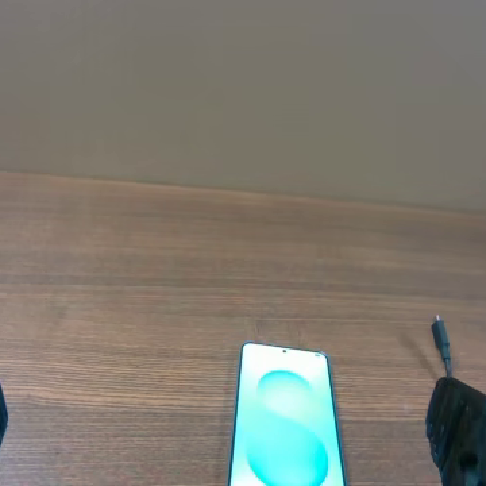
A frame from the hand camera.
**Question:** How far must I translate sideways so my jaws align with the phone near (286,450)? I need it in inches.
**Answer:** Relative to the jaws, the side-to-side position of the phone near (286,450) is 1.6 in right.

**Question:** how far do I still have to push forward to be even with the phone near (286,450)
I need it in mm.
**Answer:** In the pointing direction, the distance still to close between the jaws and the phone near (286,450) is 116 mm.

